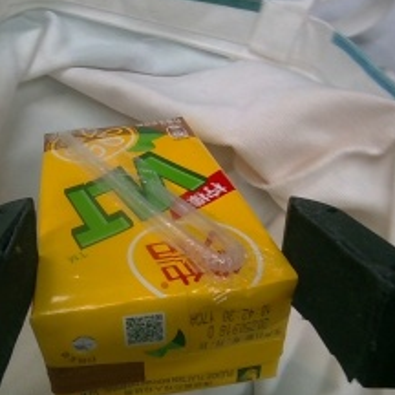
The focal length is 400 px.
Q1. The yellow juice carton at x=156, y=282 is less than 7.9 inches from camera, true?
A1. Yes.

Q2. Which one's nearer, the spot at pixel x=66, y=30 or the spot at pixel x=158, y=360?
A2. The spot at pixel x=158, y=360.

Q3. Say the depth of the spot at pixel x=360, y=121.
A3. 7.2 inches.

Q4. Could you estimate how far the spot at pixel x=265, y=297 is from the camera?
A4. 3.5 inches.

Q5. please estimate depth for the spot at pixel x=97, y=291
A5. 3.2 inches.

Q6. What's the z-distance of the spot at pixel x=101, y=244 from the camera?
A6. 3.6 inches.

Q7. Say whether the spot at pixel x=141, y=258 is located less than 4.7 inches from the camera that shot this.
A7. Yes.

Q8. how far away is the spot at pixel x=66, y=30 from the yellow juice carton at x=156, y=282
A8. 7.4 inches.

